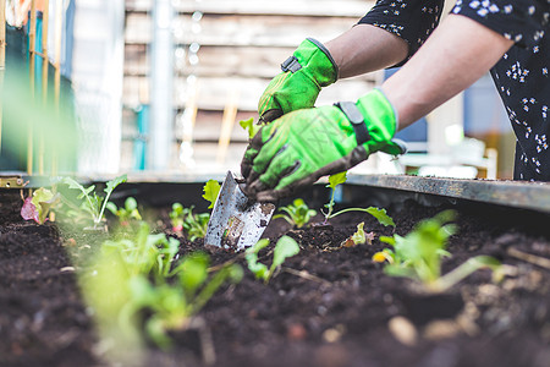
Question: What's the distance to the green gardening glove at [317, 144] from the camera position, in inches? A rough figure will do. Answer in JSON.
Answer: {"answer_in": 31}

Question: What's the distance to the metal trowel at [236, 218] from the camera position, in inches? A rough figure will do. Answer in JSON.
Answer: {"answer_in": 36}

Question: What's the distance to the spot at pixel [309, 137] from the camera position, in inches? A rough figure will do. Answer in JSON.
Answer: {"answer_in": 31}

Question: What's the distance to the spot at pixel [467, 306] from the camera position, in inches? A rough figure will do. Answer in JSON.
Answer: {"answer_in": 23}

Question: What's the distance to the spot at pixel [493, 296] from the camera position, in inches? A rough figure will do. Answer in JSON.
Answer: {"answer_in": 23}

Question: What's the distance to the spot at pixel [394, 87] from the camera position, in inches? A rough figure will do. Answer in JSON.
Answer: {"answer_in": 31}

